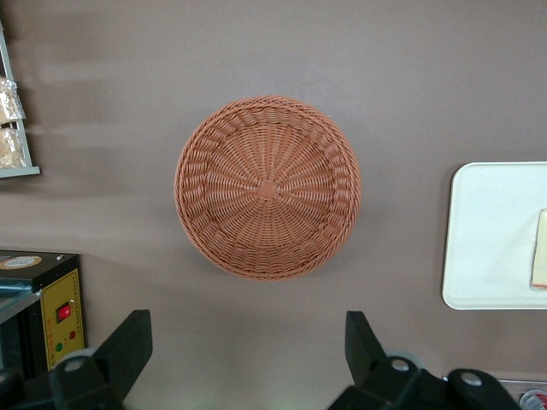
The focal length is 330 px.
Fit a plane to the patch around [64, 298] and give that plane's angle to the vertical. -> 3°
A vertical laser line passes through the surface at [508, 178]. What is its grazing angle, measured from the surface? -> 89°
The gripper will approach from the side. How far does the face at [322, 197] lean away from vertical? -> 88°
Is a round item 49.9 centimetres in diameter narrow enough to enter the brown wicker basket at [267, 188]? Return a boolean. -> False
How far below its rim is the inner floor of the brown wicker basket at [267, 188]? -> 4.5 centimetres
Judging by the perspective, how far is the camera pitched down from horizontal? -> 80°
